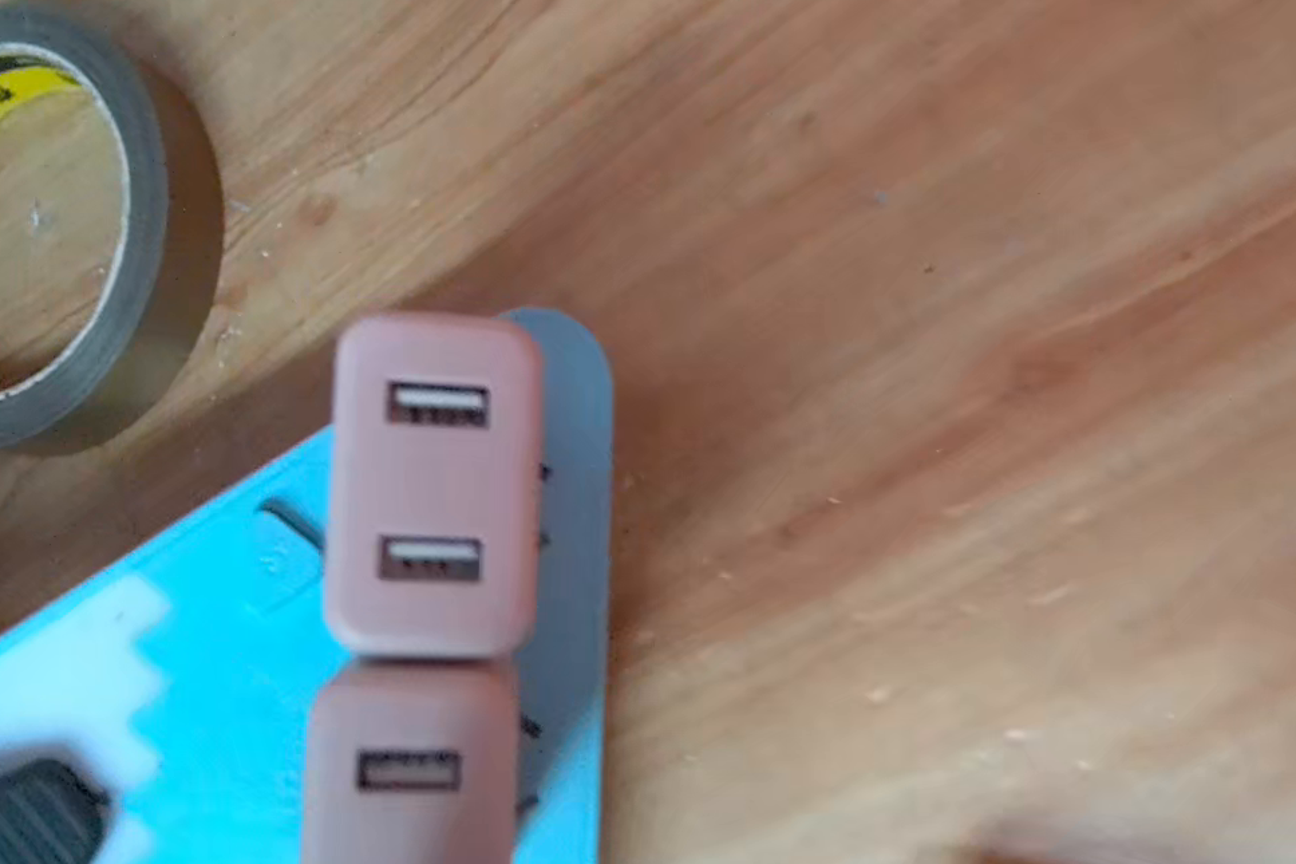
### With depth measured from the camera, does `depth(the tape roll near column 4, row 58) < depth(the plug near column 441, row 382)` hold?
no

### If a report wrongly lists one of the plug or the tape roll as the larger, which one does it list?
the plug

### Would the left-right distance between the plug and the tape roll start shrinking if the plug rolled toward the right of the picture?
no

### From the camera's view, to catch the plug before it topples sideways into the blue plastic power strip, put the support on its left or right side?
left

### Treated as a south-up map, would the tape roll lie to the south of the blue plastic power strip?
yes

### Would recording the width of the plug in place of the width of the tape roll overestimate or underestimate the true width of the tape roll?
underestimate

